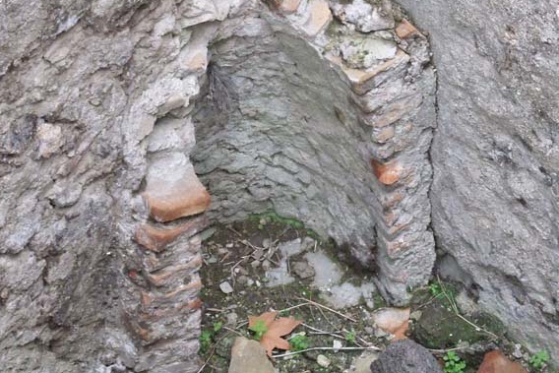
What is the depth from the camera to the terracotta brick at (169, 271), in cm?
309.8
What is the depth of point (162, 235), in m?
3.029
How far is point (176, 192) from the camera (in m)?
3.031
